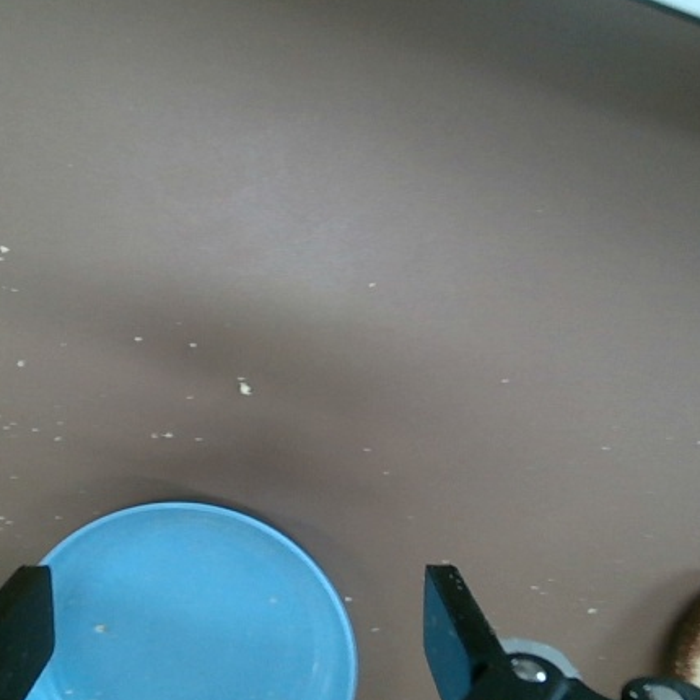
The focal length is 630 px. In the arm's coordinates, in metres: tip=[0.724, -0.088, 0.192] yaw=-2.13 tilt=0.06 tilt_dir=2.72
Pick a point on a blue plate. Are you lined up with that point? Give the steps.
Blue plate: at (197, 619)
Spot straight below the gripper: (259, 398)
Offset right in the picture ≈ -0.040 m
Offset up in the picture ≈ -0.130 m
Picture right, in the arm's axes = (cos(yaw), sin(yaw)) = (cos(-2.13), sin(-2.13)) = (-0.531, -0.848)
Picture up, in the arm's axes = (-sin(yaw), cos(yaw)) = (0.848, -0.531)
Move = offset right × picture right + offset up × picture up = -0.040 × (-0.531, -0.848) + (-0.130) × (0.848, -0.531) = (-0.089, 0.103) m
Target = tip + move = (0.724, -0.088) + (-0.089, 0.103) = (0.635, 0.015) m
Distance to move = √((-0.089)² + 0.103²) = 0.136 m
Lined up (within 0.02 m)? 0.136 ≥ 0.02, so no
